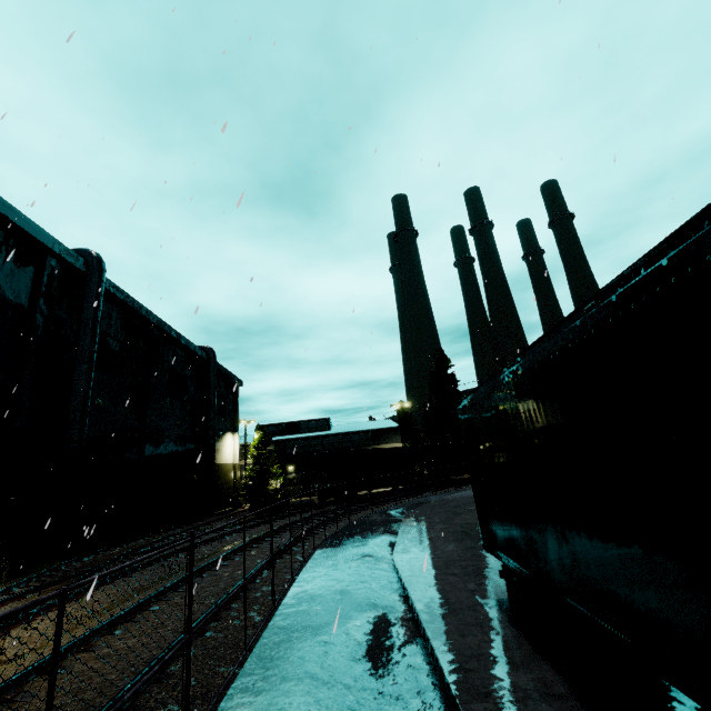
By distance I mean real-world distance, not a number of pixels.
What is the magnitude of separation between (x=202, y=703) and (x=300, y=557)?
26.2 ft

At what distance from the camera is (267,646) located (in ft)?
20.2

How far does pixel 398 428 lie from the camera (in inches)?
1913

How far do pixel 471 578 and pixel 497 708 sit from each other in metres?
4.48

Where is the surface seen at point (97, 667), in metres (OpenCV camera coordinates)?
(-4.17, 5.03, 5.74)

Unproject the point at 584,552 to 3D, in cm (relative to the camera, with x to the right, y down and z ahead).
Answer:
(225, 194, 349)

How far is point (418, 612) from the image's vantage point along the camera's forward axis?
6473 mm

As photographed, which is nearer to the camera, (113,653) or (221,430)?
(113,653)

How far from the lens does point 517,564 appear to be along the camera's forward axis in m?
5.27

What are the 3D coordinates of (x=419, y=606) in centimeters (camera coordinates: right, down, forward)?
(122, 477, 677)

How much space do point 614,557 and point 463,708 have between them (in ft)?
8.20

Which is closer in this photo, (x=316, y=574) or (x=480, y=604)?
(x=480, y=604)

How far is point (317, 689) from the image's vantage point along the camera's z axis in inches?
192

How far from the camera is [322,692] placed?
4820mm

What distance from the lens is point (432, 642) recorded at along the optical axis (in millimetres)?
5344

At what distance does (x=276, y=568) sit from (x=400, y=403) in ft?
111

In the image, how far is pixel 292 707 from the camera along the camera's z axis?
4453 millimetres

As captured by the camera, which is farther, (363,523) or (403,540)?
(363,523)

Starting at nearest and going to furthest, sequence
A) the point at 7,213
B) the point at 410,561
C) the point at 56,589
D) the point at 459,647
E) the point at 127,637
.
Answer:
the point at 459,647
the point at 127,637
the point at 410,561
the point at 56,589
the point at 7,213

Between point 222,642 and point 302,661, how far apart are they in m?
1.64

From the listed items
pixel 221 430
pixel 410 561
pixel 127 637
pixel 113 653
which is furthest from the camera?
pixel 221 430

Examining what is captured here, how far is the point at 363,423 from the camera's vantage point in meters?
57.4

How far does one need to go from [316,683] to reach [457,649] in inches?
80.6
